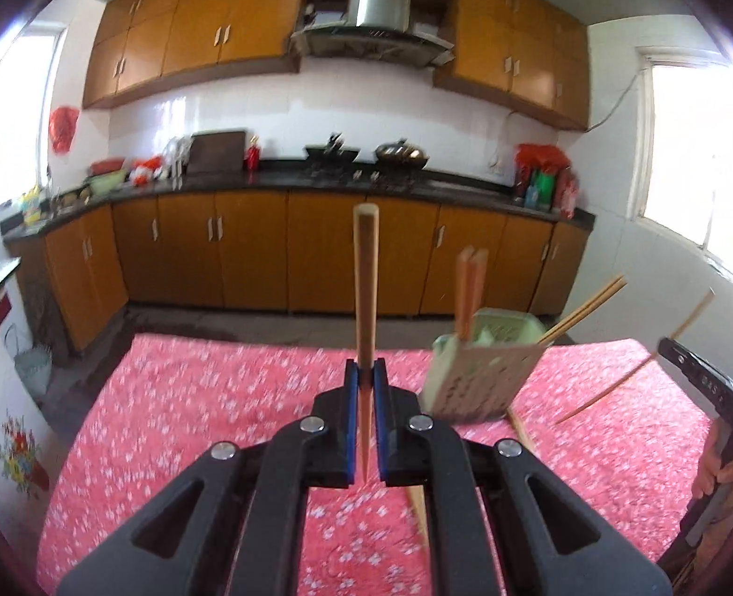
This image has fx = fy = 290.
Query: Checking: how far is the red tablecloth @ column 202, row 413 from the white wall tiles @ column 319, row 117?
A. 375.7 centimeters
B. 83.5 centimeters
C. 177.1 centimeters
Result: C. 177.1 centimeters
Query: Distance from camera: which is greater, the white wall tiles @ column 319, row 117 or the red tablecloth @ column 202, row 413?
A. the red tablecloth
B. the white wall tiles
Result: B. the white wall tiles
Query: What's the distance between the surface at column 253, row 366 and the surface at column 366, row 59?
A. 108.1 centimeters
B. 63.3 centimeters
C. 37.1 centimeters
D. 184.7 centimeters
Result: D. 184.7 centimeters
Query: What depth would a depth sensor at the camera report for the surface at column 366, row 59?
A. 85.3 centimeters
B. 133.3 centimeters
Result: B. 133.3 centimeters
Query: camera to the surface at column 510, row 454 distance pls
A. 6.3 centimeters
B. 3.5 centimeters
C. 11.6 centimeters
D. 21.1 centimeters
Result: A. 6.3 centimeters
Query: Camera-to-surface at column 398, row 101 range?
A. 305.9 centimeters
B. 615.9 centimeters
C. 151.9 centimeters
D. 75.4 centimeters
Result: C. 151.9 centimeters
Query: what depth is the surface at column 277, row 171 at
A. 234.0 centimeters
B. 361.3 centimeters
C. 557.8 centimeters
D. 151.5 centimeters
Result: D. 151.5 centimeters
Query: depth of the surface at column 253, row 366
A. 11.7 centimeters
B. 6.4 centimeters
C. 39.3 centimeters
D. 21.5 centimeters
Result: C. 39.3 centimeters
